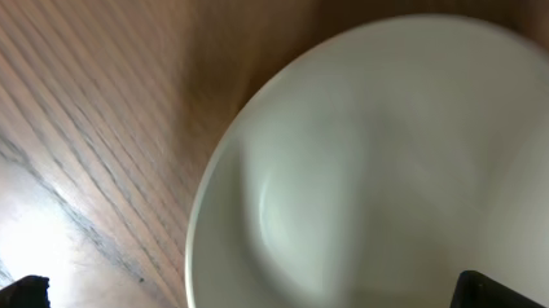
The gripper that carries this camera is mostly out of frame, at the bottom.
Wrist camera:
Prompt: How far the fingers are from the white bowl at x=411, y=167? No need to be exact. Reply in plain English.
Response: My estimate: 15 cm.

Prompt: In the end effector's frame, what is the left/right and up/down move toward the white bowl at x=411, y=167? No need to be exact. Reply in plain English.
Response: The gripper should go 9 cm to the right and 3 cm down.

